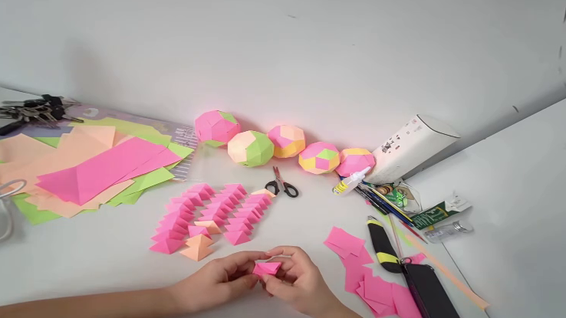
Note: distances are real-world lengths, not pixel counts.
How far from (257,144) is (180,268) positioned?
12.35 inches

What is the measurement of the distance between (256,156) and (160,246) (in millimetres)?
272

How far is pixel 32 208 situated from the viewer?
0.968ft

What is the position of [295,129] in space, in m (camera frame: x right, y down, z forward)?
(0.024, -0.078, 0.552)

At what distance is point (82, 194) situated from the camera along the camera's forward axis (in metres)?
0.336

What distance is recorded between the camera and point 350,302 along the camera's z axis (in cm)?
33.0

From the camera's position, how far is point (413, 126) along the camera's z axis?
571 mm

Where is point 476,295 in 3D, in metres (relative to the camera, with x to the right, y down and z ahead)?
(0.375, 0.347, 0.445)

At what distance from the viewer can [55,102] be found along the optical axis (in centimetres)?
47.3

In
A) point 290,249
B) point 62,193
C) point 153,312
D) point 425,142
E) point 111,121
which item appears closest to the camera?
point 153,312

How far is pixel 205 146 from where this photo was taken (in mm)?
531

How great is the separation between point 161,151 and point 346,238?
16.56 inches

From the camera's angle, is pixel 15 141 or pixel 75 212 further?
pixel 15 141

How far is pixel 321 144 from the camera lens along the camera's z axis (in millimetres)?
584

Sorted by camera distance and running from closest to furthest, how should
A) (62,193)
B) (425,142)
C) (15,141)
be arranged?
(62,193), (15,141), (425,142)

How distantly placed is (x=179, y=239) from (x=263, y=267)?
0.135 m

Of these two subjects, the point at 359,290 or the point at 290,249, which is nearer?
the point at 290,249

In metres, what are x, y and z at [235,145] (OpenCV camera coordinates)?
(-0.094, -0.033, 0.494)

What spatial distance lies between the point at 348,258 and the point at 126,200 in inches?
15.58

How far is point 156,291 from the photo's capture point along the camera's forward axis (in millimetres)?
216

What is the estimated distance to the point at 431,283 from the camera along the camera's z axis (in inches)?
16.38

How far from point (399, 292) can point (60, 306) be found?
0.471 m
